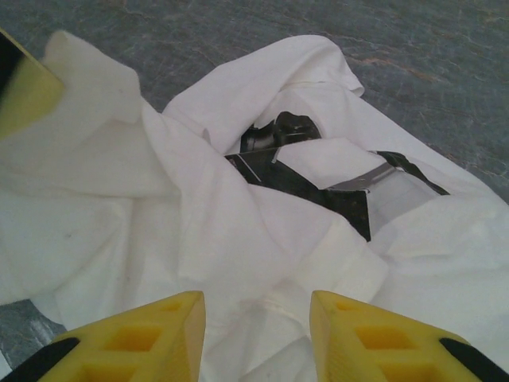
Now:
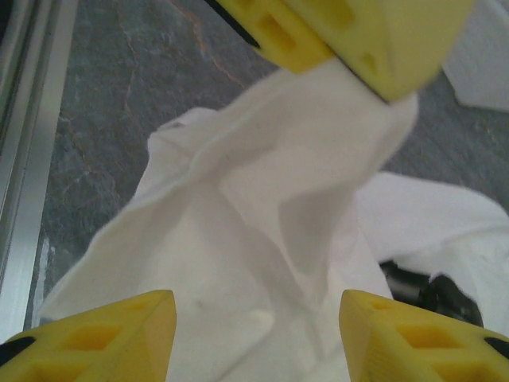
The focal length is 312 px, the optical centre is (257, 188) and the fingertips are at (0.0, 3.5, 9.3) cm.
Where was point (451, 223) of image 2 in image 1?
[282, 71]
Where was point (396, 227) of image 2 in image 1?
[242, 101]
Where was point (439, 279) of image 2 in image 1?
[280, 116]
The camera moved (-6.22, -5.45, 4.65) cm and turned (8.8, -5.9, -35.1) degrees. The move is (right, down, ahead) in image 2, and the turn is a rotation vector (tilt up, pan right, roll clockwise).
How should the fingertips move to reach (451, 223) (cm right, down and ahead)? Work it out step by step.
In image 1: (282, 71)
Lens distortion: small
Corrected for the turn = (282, 71) rotated by (-8.8, 5.9, 35.1) degrees = (359, 162)
Shift in x = 359 - 451 = -92 px
Pixels from centre = 359 - 257 = 102 px
Depth = (focal length * move right - pixels from centre * move ahead) / shift = (312 * (-6.22) - 102 * 4.65) / (-92) = (-1940.64 - 474.3) / (-92) = -2414.94 / (-92) = 26.2 cm
Right of the camera: about 16.5 cm
Down from the camera: about 3.0 cm
Offset = (right, down, depth) - fingertips = (16.5, 3.0, 26.2) - (0.0, 3.5, 9.3) = (16.5, -0.5, 16.9) cm
Between the fingers? no
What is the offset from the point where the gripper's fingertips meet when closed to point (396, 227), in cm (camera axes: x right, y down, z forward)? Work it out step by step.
In image 1: (242, 101)
Lens distortion: small
Corrected for the turn = (242, 101) rotated by (-8.8, 5.9, 35.1) degrees = (310, 164)
Shift in x = 310 - 396 = -86 px
Pixels from centre = 310 - 257 = 53 px
Depth = (focal length * move right - pixels from centre * move ahead) / shift = (312 * (-6.22) - 53 * 4.65) / (-86) = (-1940.64 - 246.45) / (-86) = -2187.09 / (-86) = 25.4 cm
Right of the camera = (x - centre x) * depth / focal length = (396 - 257) * 25.4 / 312 = 11.3 cm
Down from the camera = (y - centre y) * depth / focal length = (227 - 188) * 25.4 / 312 = 3.2 cm
Offset = (right, down, depth) - fingertips = (11.3, 3.2, 25.4) - (0.0, 3.5, 9.3) = (11.3, -0.3, 16.1) cm
Between the fingers? no
